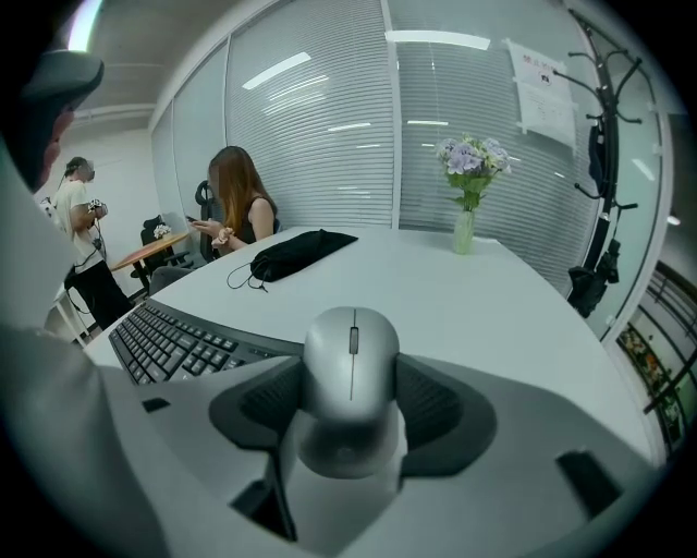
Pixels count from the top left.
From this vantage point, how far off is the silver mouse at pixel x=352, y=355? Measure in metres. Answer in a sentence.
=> From where the picture was taken, the silver mouse at pixel x=352, y=355 is about 0.09 m away.
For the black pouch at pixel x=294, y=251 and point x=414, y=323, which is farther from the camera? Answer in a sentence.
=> Between the black pouch at pixel x=294, y=251 and point x=414, y=323, the object deeper in the scene is the black pouch at pixel x=294, y=251.
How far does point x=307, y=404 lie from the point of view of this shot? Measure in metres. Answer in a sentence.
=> Point x=307, y=404 is at a depth of 0.08 m.
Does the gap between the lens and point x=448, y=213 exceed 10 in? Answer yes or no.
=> yes
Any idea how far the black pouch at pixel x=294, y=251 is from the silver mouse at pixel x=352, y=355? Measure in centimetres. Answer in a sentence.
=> The silver mouse at pixel x=352, y=355 lies at a distance from the black pouch at pixel x=294, y=251 of about 36 cm.
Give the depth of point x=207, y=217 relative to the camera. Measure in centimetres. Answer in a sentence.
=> From where the picture was taken, point x=207, y=217 is about 85 cm away.
